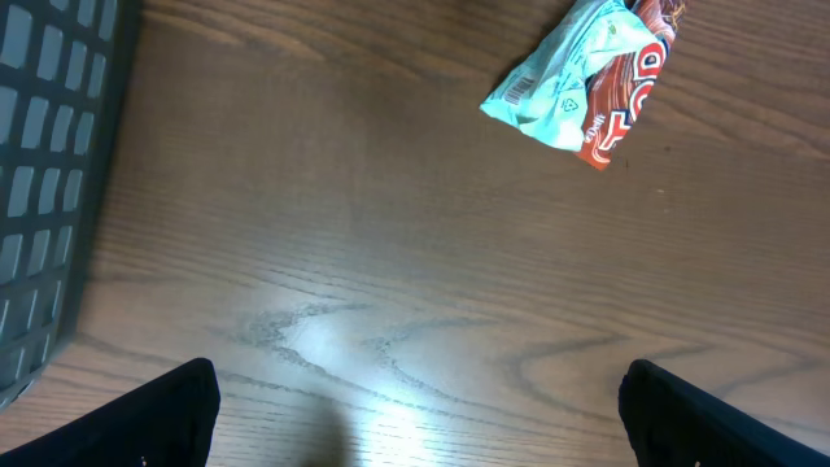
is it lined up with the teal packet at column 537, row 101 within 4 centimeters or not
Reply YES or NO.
NO.
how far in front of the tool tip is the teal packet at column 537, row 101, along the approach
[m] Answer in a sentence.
The forward distance from the fingertips along the tool axis to the teal packet at column 537, row 101 is 0.234 meters.
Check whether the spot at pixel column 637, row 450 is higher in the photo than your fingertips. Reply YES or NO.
NO.
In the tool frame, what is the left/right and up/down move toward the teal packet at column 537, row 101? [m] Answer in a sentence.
In the gripper's own frame, pointing the fingers straight at the teal packet at column 537, row 101 calls for a shift of 0.083 meters right and 0.026 meters up.
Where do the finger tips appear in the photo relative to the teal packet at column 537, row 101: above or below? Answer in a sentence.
The finger tips appear below the teal packet at column 537, row 101 in the photo.
